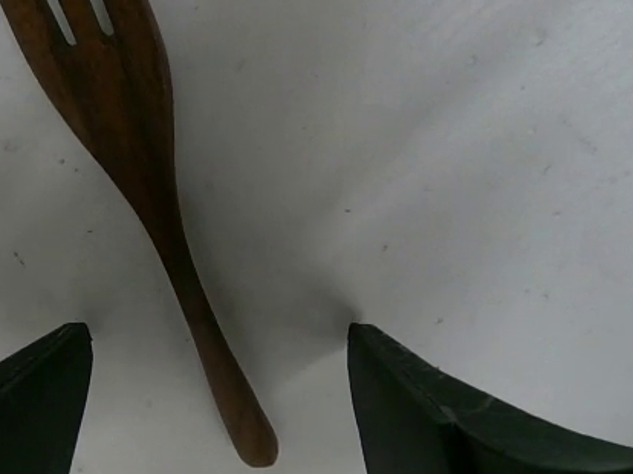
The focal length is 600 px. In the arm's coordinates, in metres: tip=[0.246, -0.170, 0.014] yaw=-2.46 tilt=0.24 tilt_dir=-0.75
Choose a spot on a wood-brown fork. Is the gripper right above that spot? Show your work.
Wood-brown fork: pixel (106, 83)
Going straight down, the gripper lands at: (214, 336)
Error right in the image ≈ -0.018 m
Error up in the image ≈ 0.066 m
Image right, in the arm's axes = (cos(yaw), sin(yaw)) = (cos(-2.46), sin(-2.46)) = (-0.777, -0.630)
Image up, in the arm's axes = (-sin(yaw), cos(yaw)) = (0.630, -0.777)
Move = error right * image right + error up * image up = -0.018 * (-0.777, -0.630) + 0.066 * (0.630, -0.777) = (0.056, -0.040) m
Goal = tip + move = (0.246, -0.170) + (0.056, -0.040) = (0.302, -0.210) m
Length of the move = sqrt(0.056^2 + (-0.040)^2) = 0.069 m
Lined up (within 0.02 m)? 0.069 >= 0.02, so no
